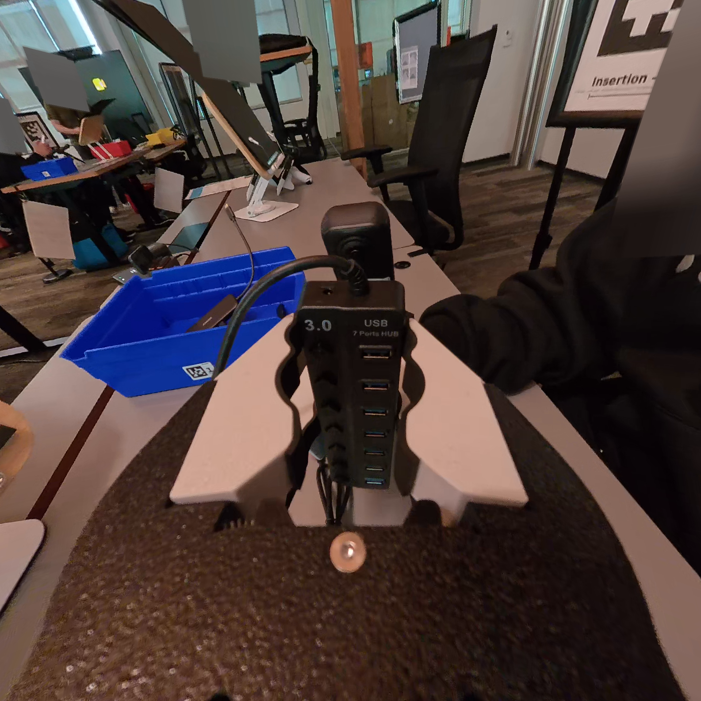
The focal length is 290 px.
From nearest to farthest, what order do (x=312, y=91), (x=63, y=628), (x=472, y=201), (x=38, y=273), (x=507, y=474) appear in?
(x=63, y=628) → (x=507, y=474) → (x=312, y=91) → (x=472, y=201) → (x=38, y=273)

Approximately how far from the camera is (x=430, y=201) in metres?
1.29

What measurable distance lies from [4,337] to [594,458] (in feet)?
11.09

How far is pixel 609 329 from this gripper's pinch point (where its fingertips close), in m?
0.32

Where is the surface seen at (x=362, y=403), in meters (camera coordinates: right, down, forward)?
(0.006, 0.027, 0.152)

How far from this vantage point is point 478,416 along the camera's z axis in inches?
3.21

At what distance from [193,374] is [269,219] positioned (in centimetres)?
72.0

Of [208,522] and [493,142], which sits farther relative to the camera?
[493,142]

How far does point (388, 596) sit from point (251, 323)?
1.128ft

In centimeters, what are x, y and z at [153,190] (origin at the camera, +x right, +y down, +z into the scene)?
(-250.7, -204.6, 375.1)

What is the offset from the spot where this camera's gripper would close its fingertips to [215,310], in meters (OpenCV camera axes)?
(-0.231, -0.054, 0.349)

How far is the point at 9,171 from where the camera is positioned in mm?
2436

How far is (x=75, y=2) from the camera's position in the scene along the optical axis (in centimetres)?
444.2

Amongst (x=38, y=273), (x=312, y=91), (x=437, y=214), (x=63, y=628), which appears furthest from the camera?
(x=38, y=273)

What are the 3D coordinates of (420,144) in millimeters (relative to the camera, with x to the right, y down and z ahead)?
(298, -883, 1258)

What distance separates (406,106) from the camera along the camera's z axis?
14.168 feet

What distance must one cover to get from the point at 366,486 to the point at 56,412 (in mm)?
509

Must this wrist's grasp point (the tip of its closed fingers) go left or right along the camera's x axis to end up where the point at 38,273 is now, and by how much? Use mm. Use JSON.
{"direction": "left", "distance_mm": 3216}

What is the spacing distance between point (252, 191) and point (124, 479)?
1.34 meters

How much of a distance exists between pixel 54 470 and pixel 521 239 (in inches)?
100.67

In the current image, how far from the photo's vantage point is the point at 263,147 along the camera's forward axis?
90.6 centimetres

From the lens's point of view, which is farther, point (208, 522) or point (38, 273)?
point (38, 273)

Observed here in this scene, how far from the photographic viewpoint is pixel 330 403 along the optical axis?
15.5 centimetres

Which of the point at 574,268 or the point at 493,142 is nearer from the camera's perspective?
the point at 574,268

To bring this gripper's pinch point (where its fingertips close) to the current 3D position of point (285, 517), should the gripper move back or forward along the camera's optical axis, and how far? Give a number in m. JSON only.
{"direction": "back", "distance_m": 0.095}

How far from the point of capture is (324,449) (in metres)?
0.19

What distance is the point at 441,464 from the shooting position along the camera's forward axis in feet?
0.23
